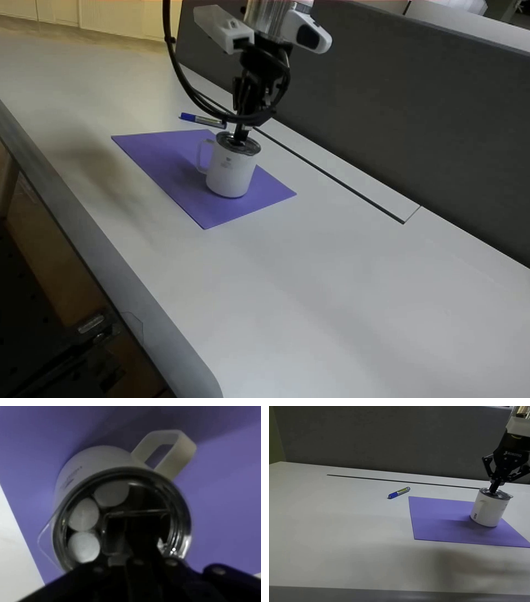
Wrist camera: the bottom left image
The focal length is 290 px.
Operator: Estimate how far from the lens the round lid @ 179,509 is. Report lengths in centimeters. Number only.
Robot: 17.7
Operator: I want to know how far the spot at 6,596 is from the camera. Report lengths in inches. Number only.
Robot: 11.0
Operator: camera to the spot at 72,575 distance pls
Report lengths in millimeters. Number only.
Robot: 112
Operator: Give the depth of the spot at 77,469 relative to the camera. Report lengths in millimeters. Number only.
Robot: 192
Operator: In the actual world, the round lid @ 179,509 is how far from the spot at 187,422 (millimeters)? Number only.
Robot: 116
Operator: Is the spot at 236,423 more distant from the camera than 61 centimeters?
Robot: No
